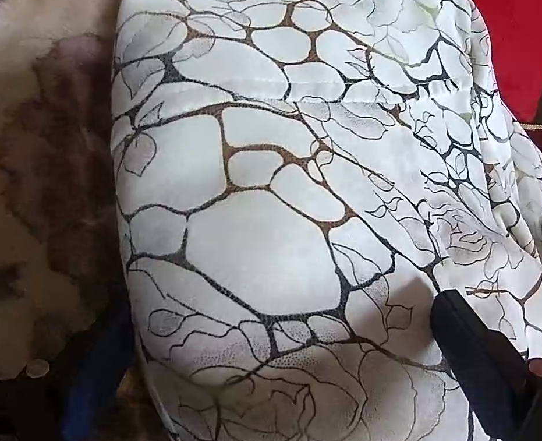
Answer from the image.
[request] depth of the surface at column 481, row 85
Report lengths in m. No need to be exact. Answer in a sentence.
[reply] The distance between the lens and the surface at column 481, row 85 is 0.17 m.
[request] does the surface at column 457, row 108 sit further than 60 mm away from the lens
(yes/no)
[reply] Yes
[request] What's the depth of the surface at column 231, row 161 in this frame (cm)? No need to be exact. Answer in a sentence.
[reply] The estimated depth of the surface at column 231, row 161 from the camera is 9 cm.
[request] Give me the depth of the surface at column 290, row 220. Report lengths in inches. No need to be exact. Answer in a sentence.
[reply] The depth of the surface at column 290, row 220 is 4 in.
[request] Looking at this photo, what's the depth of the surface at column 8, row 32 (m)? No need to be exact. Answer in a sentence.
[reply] The depth of the surface at column 8, row 32 is 0.11 m.
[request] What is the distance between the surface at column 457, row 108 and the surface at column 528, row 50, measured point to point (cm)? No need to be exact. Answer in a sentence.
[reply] A straight line from the surface at column 457, row 108 to the surface at column 528, row 50 would be 46 cm long.
